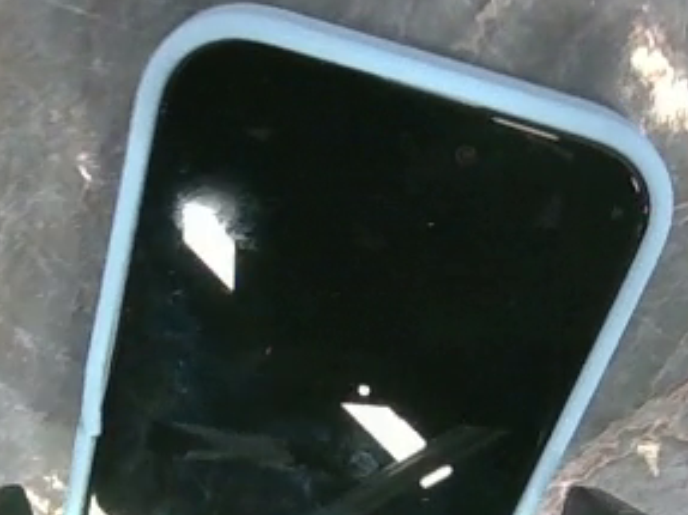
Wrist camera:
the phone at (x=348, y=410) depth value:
147 mm.
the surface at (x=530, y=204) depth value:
134 mm.
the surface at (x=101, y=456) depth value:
152 mm.
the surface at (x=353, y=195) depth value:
134 mm.
